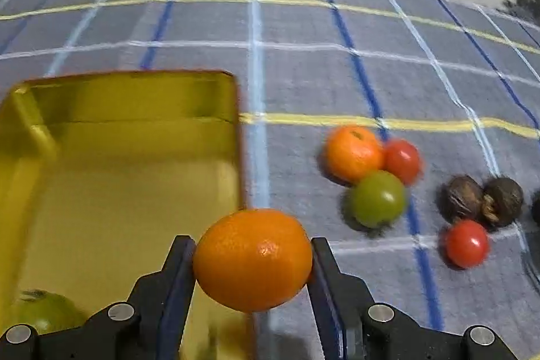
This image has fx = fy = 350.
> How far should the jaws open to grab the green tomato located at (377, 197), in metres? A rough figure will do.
0.04 m wide.
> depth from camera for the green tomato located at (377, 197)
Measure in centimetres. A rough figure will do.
It's about 20 cm away.
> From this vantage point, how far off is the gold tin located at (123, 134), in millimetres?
The camera is 254 mm from the gold tin located at (123, 134).
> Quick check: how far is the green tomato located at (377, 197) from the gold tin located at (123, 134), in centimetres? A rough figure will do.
It comes to 19 cm.
